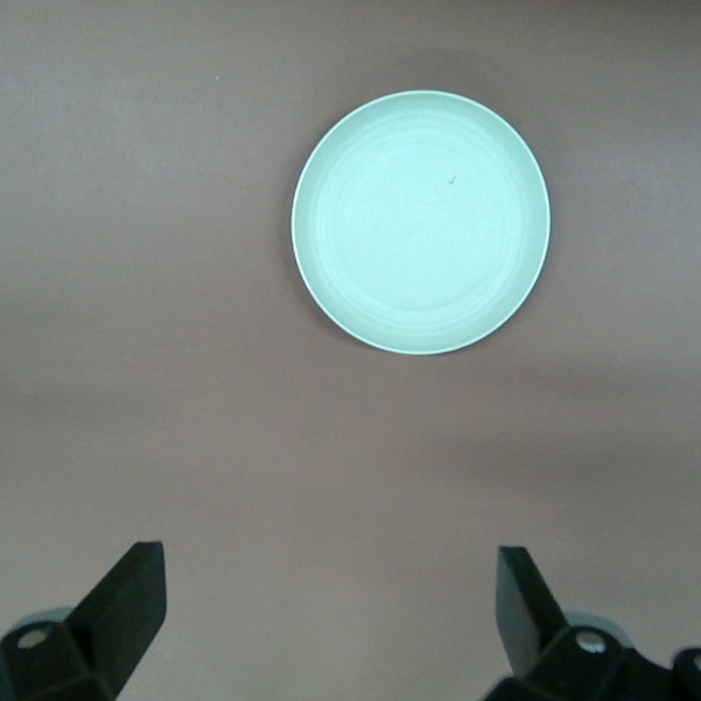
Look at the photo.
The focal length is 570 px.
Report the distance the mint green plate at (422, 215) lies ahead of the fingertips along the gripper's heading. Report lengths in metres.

0.36 m.

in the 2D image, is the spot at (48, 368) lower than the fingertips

No.

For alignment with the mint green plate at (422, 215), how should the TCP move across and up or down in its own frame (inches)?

Right by 2 in, up by 6 in.

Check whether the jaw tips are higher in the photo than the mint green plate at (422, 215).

No.

